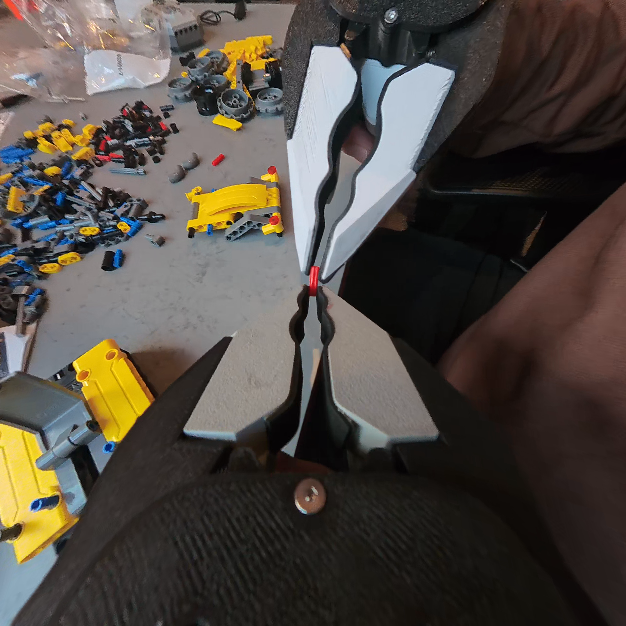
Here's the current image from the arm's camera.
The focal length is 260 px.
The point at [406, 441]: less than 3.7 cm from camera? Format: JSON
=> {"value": false}
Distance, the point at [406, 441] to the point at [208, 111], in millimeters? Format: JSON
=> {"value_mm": 398}
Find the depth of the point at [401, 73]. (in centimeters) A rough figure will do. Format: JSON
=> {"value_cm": 11}
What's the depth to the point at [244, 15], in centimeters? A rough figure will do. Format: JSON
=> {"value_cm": 45}
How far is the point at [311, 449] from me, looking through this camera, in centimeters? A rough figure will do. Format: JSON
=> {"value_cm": 15}
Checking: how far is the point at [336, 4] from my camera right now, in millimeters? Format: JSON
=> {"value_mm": 113}
